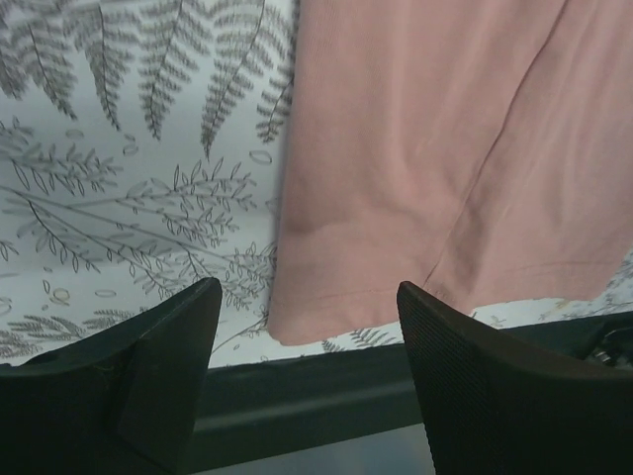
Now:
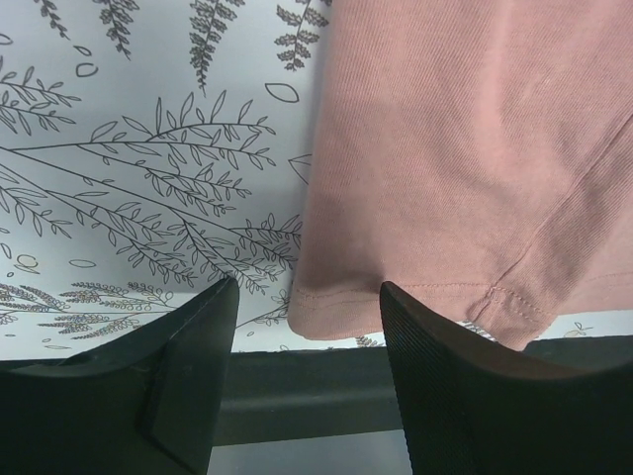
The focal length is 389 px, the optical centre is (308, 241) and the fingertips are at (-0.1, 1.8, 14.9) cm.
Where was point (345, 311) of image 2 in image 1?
[313, 317]
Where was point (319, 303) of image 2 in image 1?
[293, 311]
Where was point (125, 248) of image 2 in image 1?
[141, 278]
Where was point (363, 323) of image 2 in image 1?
[327, 327]
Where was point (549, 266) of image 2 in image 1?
[457, 267]
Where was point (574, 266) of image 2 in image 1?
[473, 265]
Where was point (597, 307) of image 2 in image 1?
[502, 298]
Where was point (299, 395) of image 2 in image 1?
[277, 406]
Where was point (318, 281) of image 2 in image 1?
[291, 292]
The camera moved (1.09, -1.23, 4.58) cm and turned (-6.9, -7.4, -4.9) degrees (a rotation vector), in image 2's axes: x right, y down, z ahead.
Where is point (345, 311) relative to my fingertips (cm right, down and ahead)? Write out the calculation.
Match in image 1: (313, 317)
Lens distortion: small
With the camera's turn undone = (313, 317) rotated by (6.9, 7.4, 4.9) degrees = (359, 272)
Parallax in y = 272 - 311 = -39 px
Pixels from centre = 272 - 241 = 31 px
Depth = (focal length · move down - pixels from centre · move ahead) / parallax = (389 · (-1.23) - 31 · 4.58) / (-39) = (-478.47 - 141.98) / (-39) = -620.45 / (-39) = 15.9 cm
Right of the camera = (x - centre x) · depth / focal length = (345 - 308) · 15.9 / 389 = 1.5 cm
Down from the camera = (y - centre y) · depth / focal length = (311 - 241) · 15.9 / 389 = 2.9 cm
From the fingertips = (right, down, depth) - fingertips = (1.5, 2.9, 15.9) - (-0.1, 1.8, 14.9) = (1.6, 1.1, 1.0) cm
Between the fingers? maybe
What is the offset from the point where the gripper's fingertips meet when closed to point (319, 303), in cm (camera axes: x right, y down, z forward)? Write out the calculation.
Match in image 1: (293, 311)
Lens distortion: small
With the camera's turn undone = (293, 311) rotated by (6.9, 7.4, 4.9) degrees = (339, 264)
Parallax in y = 264 - 303 = -39 px
Pixels from centre = 264 - 241 = 23 px
Depth = (focal length · move down - pixels from centre · move ahead) / parallax = (389 · (-1.23) - 23 · 4.58) / (-39) = (-478.47 - 105.34) / (-39) = -583.81 / (-39) = 15.0 cm
Right of the camera = (x - centre x) · depth / focal length = (319 - 308) · 15.0 / 389 = 0.4 cm
Down from the camera = (y - centre y) · depth / focal length = (303 - 241) · 15.0 / 389 = 2.4 cm
From the fingertips = (right, down, depth) - fingertips = (0.4, 2.4, 15.0) - (-0.1, 1.8, 14.9) = (0.5, 0.6, 0.1) cm
Between the fingers? yes
